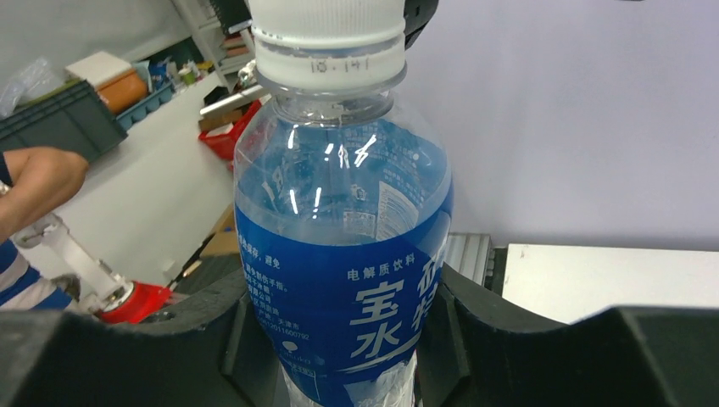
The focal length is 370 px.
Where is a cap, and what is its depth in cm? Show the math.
Pixel: (328, 41)
Opposite edges: (255, 45), (404, 45)
Apparent size = 404 − 255 = 149 px
Physical size ≈ 3.0 cm
Distance from the camera = focal length × physical size ÷ apparent size = 370 × 3.0 ÷ 149 = 7.4 cm
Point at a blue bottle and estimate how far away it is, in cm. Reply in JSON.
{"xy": [342, 171], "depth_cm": 7.7}
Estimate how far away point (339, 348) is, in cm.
9.1
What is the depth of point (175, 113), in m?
2.409
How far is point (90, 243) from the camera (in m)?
1.930
